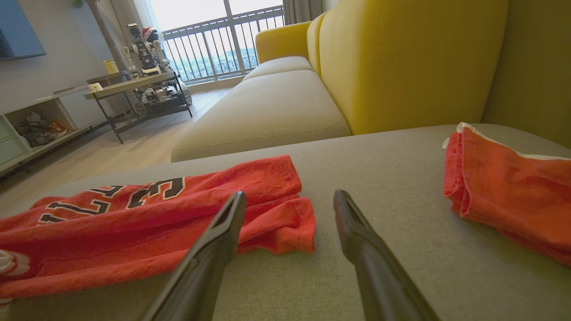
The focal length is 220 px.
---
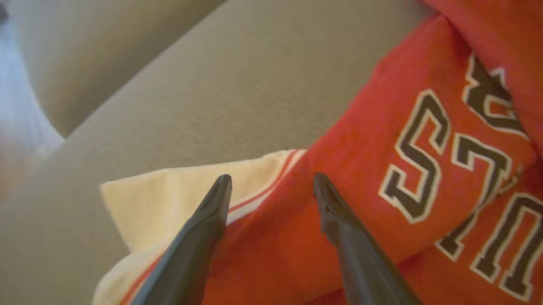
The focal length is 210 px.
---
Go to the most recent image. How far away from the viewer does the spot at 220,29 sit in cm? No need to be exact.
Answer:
~23 cm.
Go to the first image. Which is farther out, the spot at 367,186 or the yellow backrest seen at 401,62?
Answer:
The yellow backrest seen at 401,62.
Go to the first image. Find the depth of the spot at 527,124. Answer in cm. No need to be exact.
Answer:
~38 cm.
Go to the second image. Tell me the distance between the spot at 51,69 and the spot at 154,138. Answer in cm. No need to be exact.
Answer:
~38 cm.
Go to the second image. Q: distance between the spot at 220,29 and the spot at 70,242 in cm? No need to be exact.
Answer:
~24 cm.
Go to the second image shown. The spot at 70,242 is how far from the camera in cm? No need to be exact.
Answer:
~15 cm.
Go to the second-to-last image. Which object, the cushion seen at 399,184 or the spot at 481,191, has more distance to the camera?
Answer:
The cushion seen at 399,184.
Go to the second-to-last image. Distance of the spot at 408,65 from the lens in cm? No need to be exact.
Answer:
~43 cm.
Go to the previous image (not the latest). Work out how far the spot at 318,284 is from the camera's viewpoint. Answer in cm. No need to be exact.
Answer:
~18 cm.
